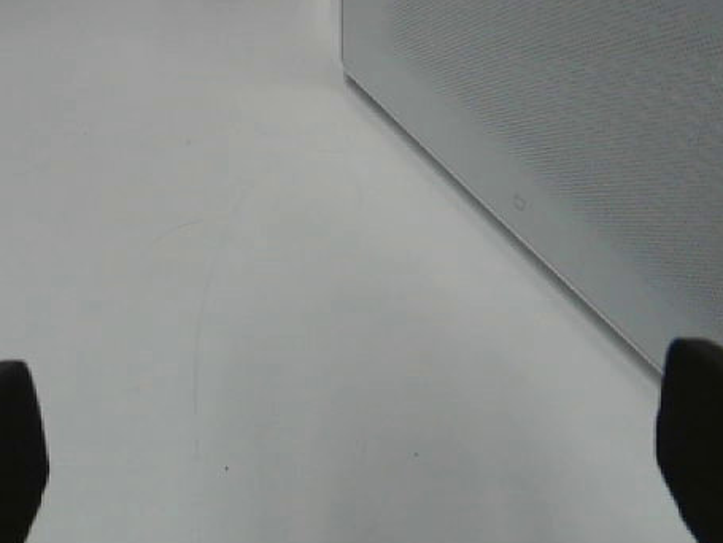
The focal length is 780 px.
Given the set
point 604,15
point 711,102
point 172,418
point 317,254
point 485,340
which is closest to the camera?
point 711,102

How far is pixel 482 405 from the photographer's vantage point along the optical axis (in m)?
0.405

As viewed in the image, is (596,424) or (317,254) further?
(317,254)

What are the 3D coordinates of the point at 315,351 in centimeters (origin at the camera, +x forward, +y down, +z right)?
(42.2, 4.3, -2.5)

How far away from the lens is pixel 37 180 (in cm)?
49.2

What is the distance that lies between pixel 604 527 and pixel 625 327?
10.4 centimetres

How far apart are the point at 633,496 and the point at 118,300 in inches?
11.20

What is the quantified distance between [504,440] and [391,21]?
248 mm

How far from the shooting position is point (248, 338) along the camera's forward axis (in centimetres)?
42.6

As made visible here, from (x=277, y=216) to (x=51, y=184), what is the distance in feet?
0.476

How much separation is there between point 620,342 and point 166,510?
24.8 cm

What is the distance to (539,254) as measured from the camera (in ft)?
1.483

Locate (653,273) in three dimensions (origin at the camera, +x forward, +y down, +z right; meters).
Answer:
(0.376, 0.001, 0.139)

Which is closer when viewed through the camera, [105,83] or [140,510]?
[140,510]

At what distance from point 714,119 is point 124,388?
303 mm

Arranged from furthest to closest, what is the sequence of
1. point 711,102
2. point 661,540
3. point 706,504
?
point 661,540 → point 711,102 → point 706,504

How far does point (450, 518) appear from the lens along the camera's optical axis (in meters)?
0.371

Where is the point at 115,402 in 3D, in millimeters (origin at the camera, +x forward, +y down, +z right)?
(403, 66, -125)

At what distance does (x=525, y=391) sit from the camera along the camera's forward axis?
0.410 metres

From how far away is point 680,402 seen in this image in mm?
116

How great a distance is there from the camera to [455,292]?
44.6 cm

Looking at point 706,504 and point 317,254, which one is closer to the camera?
point 706,504

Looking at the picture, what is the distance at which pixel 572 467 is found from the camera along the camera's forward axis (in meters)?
0.387
